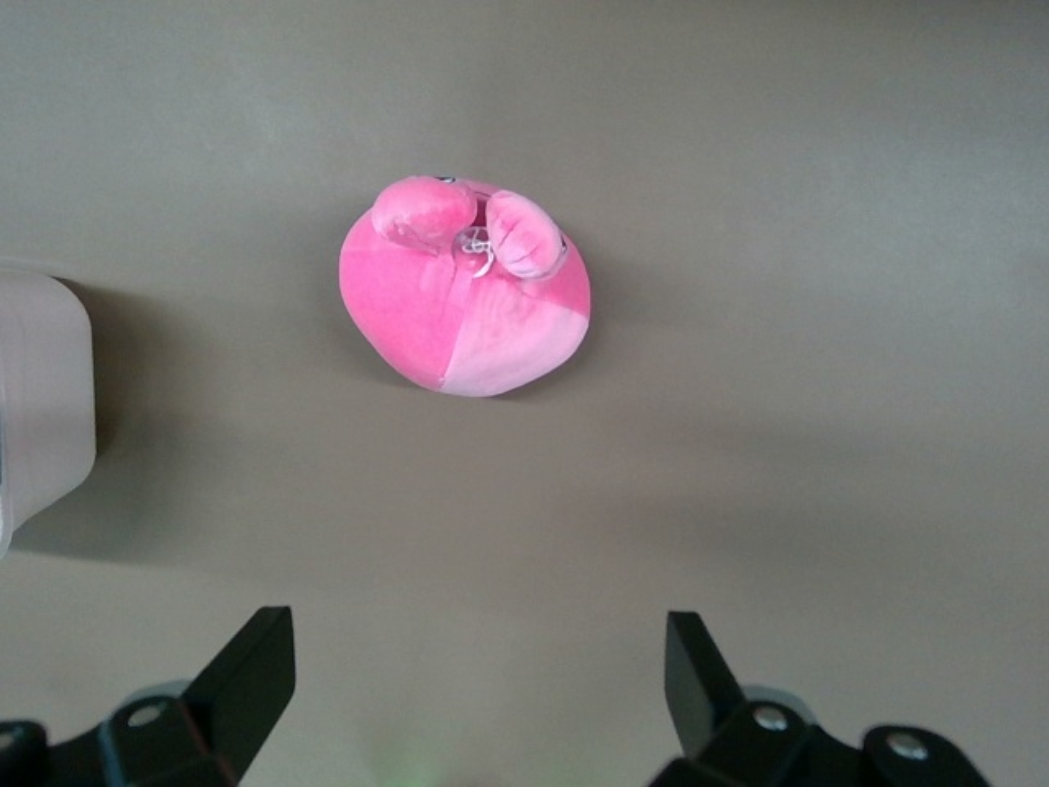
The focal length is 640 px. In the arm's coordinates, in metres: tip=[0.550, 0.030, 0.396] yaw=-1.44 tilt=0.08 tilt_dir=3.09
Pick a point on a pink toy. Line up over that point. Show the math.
Pink toy: pixel (464, 282)
Where the gripper would land: (518, 374)
Gap right in the image ≈ -0.028 m
Gap up in the image ≈ 0.082 m
Image right, in the arm's axes = (cos(yaw), sin(yaw)) = (cos(-1.44), sin(-1.44)) = (0.130, -0.991)
Image up, in the arm's axes = (-sin(yaw), cos(yaw)) = (0.991, 0.130)
Move = gap right · image right + gap up · image up = -0.028 · (0.130, -0.991) + 0.082 · (0.991, 0.130) = (0.078, 0.038) m
Target = tip + move = (0.550, 0.030) + (0.078, 0.038) = (0.628, 0.068) m
Length of the move = √(0.078² + 0.038²) = 0.087 m
Lined up to begin with (within 0.02 m)? 0.087 ≥ 0.02, so no
